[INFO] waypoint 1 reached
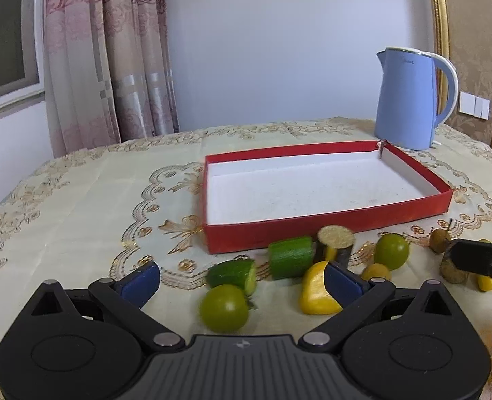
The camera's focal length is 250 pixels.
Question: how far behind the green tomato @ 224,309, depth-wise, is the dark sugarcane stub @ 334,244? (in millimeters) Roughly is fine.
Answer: 39 millimetres

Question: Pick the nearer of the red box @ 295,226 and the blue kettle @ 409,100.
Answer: the red box

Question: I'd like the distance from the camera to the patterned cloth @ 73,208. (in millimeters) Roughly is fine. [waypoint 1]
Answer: 336 millimetres

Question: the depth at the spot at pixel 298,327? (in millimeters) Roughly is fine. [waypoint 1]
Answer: 169 millimetres

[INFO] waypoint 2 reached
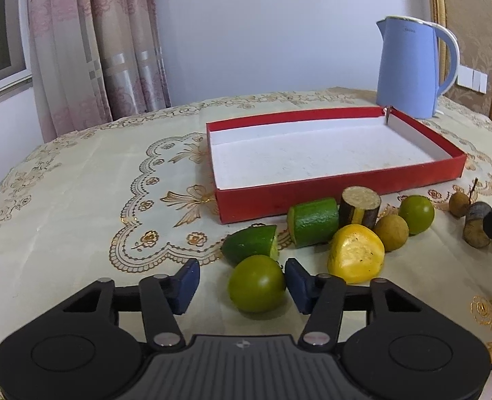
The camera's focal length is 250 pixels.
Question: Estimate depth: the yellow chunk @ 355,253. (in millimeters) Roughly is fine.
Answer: 159 millimetres

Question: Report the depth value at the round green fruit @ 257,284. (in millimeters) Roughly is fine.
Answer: 136 millimetres

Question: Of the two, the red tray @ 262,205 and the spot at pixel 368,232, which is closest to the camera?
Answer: the spot at pixel 368,232

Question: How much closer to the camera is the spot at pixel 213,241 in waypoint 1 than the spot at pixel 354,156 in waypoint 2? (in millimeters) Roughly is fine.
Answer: 69 millimetres

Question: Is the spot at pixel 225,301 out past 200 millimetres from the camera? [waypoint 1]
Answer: no

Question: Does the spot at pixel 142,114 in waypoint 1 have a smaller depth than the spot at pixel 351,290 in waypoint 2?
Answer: no

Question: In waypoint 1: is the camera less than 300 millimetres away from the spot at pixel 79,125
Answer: no

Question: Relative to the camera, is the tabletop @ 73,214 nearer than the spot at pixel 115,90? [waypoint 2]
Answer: yes

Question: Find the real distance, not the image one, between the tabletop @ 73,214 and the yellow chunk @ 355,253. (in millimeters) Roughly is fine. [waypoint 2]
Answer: 296 millimetres

